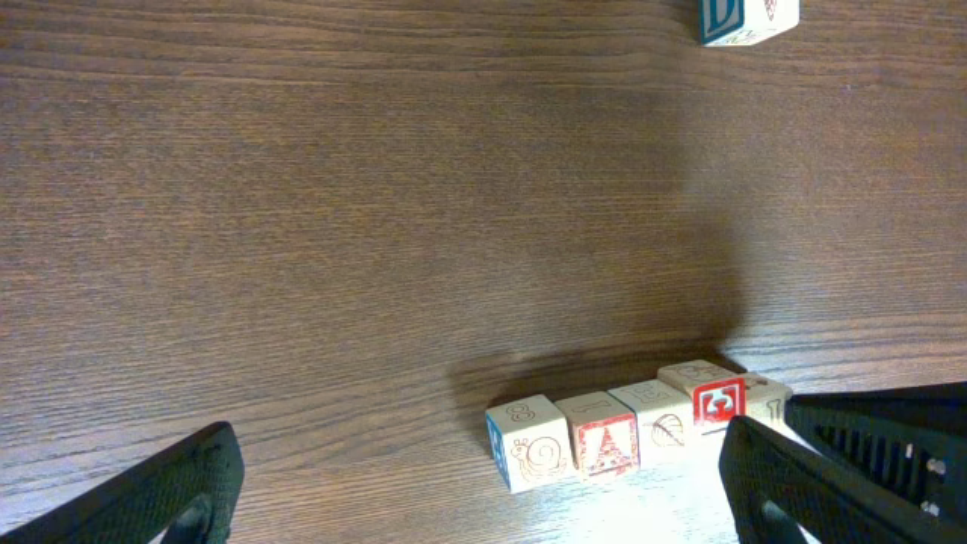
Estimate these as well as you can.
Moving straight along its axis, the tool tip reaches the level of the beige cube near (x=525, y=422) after 9.9 cm.
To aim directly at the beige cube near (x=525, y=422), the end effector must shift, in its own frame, down.
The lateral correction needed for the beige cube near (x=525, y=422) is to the right.
